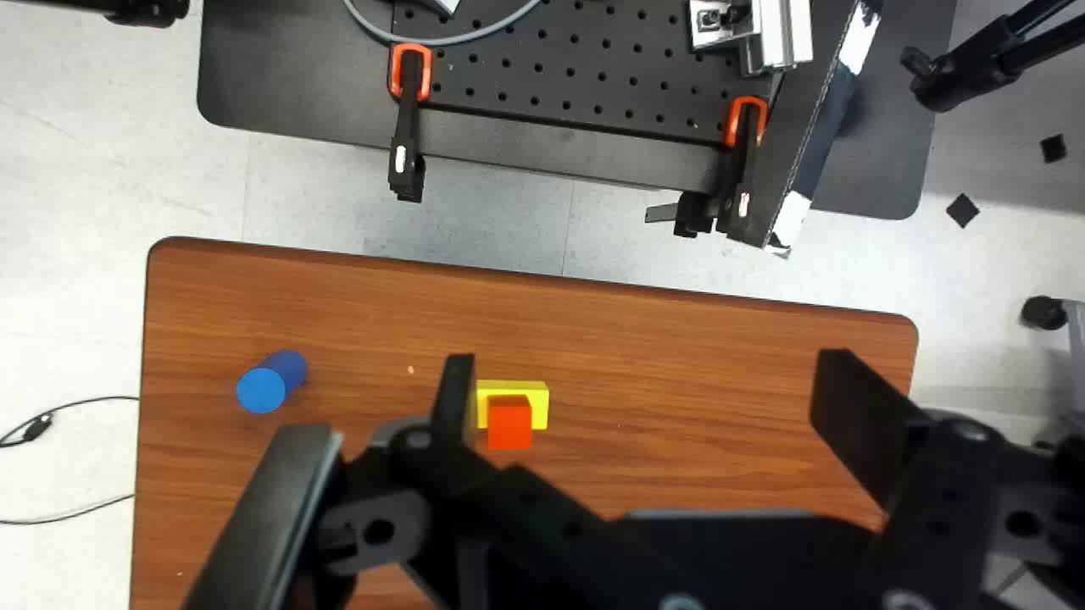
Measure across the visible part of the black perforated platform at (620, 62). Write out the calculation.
Actual size ≈ 24.1 cm
Edges: (469, 43), (767, 81)
Size in the image = √((767 − 469)² + (81 − 43)²) = 300 px
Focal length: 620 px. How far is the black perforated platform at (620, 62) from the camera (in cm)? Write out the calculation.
Depth = focal length × actual size ÷ size in the image = 620 × 24.1 ÷ 300 = 49.8 cm
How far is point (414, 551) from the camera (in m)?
0.112
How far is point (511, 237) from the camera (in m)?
1.203
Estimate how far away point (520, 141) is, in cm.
50.0
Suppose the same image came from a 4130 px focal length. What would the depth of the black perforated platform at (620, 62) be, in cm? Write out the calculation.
Depth = focal length × actual size ÷ size in the image = 4130 × 24.1 ÷ 300 = 331.8 cm
